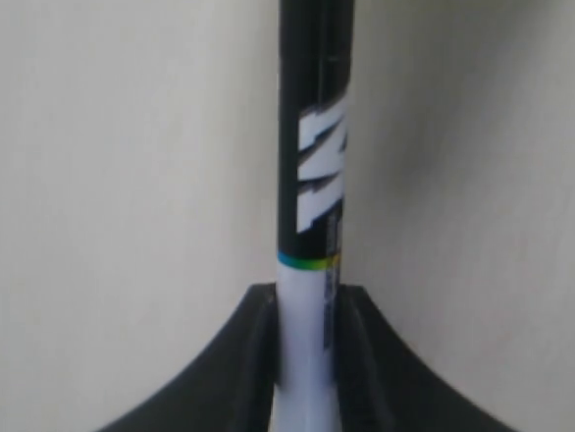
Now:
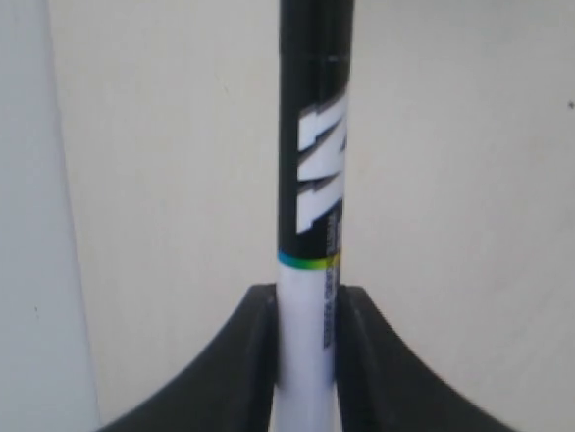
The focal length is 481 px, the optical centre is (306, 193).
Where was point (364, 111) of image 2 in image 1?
hidden
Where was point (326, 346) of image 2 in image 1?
moved
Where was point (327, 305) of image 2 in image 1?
moved
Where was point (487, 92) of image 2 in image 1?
hidden
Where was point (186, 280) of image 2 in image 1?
out of view
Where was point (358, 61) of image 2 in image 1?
hidden
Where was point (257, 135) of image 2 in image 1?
[163, 363]
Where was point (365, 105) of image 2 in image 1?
hidden
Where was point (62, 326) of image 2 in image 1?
out of view
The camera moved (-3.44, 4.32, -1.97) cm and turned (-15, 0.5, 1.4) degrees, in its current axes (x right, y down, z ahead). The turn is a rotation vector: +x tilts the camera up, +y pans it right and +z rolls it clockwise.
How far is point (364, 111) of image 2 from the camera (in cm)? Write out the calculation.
In image 1: hidden, so can't triangulate
Depth by eye: about 18.6 cm
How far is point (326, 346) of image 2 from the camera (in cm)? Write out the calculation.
In image 1: it moved, so can't triangulate
Depth by eye: about 10.2 cm
